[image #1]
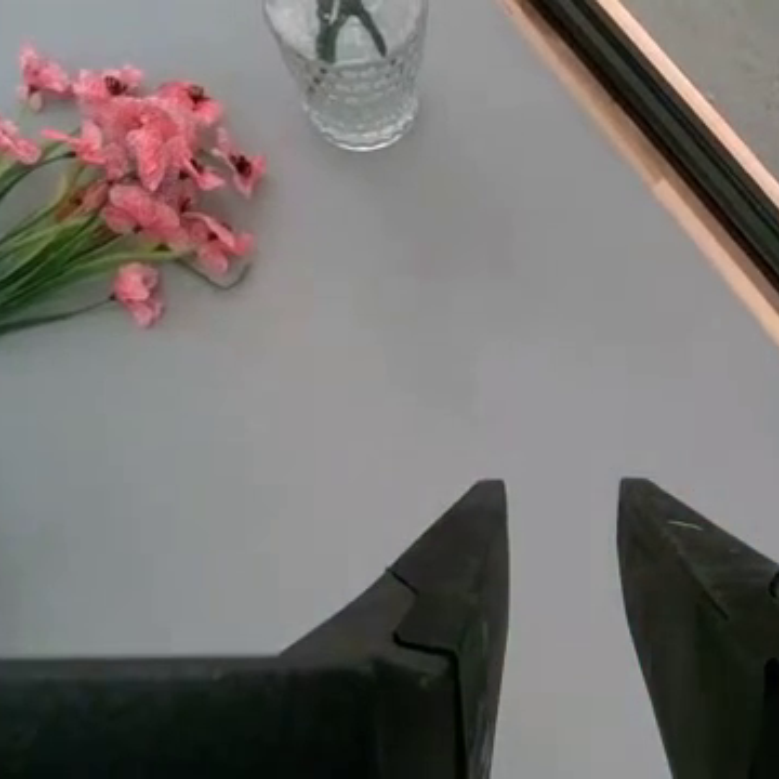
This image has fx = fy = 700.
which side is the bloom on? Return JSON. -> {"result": "left"}
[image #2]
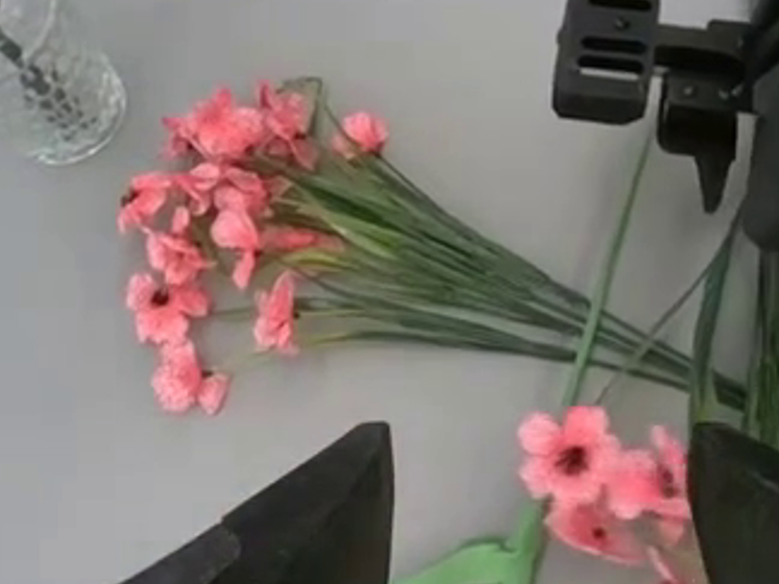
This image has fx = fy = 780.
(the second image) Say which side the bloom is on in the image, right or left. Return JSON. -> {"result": "right"}
